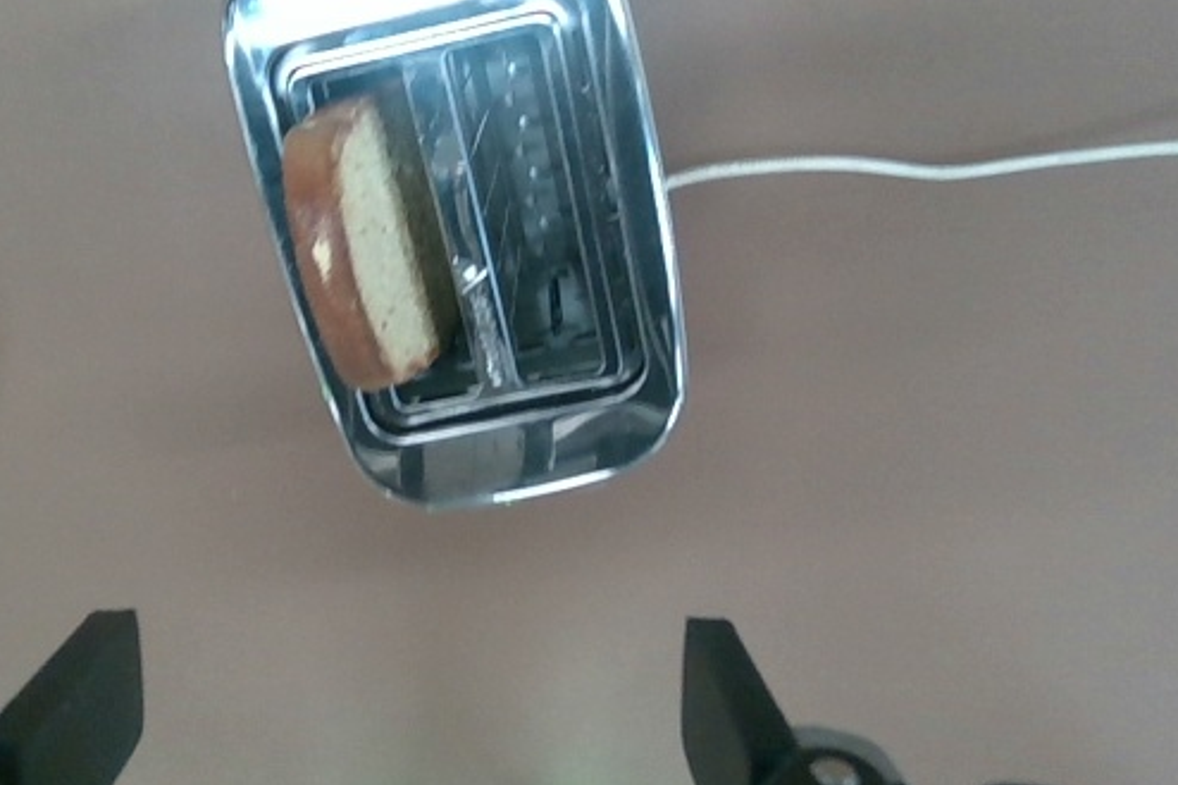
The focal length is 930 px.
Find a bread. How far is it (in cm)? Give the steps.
Location: (368, 249)
Edges: (333, 106), (402, 381)
Apparent span = √((402 − 333)² + (381 − 106)²) = 284 px
Physical span ≈ 10.4 cm
Depth = focal length × physical span ÷ apparent span = 930 × 10.4 ÷ 284 = 34.1 cm
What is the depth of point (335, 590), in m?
0.644
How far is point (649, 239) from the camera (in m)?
0.364
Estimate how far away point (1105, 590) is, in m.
0.621
